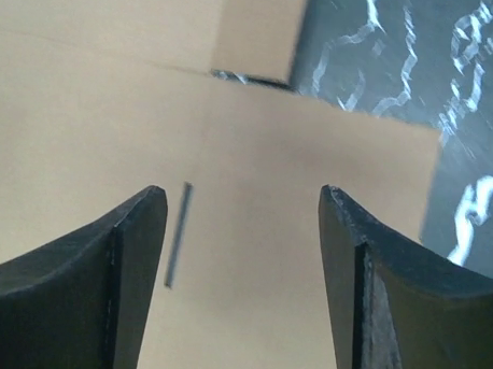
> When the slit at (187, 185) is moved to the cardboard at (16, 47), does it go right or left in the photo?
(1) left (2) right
(1)
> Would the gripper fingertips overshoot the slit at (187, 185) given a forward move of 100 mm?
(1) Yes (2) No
(1)
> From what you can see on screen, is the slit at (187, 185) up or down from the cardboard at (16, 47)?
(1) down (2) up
(1)
